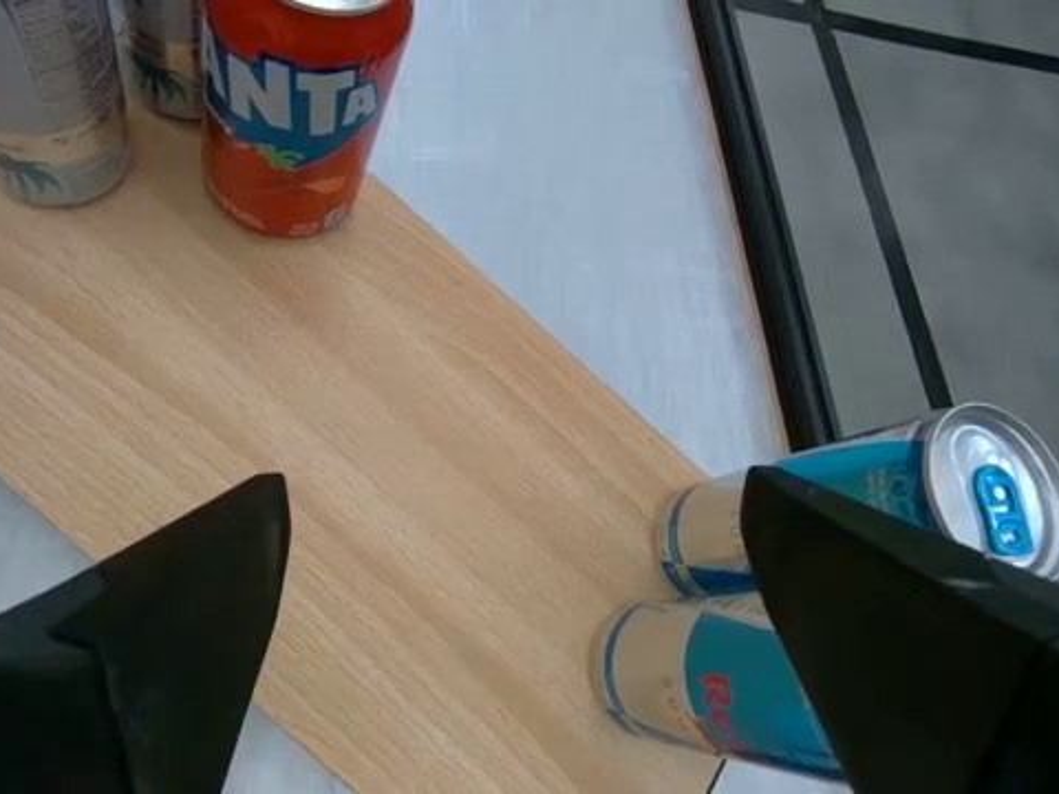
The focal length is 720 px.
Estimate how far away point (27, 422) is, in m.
0.261
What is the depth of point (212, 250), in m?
0.299
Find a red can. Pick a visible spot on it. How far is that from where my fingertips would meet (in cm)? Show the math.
Where the fingertips would meet: pixel (516, 517), depth ≈ 10.9 cm
Red can: pixel (303, 56), depth ≈ 20.9 cm
Forward = object depth − fingertip depth = 20.9 − 10.9 = 10.0 cm
Right of the fingertips ≈ -5.3 cm
Down from the fingertips ≈ -11.8 cm
Total distance = √(forward² + right² + down²) = √(10.0² + (-5.3)² + (-11.8)²) = 16.4 cm
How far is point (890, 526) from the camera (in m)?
0.083
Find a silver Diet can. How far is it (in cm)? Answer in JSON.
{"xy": [956, 470], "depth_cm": 19.9}
